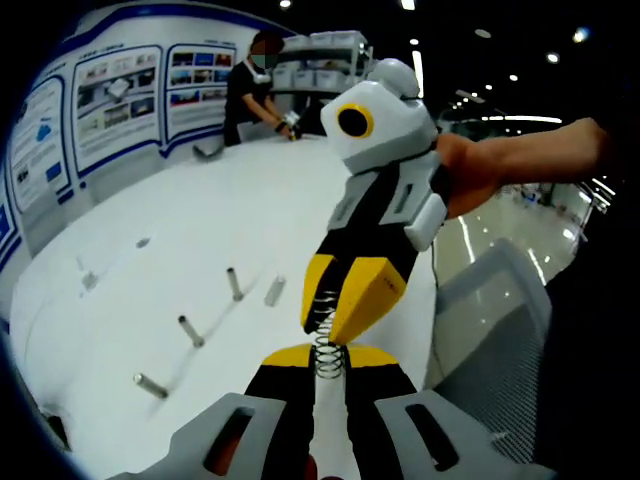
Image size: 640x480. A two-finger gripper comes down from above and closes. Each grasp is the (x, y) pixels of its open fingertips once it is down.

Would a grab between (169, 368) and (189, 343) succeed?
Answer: No

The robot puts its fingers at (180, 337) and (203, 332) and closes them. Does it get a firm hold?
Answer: Yes

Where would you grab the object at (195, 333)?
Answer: [[181, 339], [200, 325]]

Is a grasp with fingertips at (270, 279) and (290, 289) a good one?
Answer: Yes

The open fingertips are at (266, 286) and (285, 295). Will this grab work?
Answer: Yes

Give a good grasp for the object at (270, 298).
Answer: [[264, 287], [286, 294]]

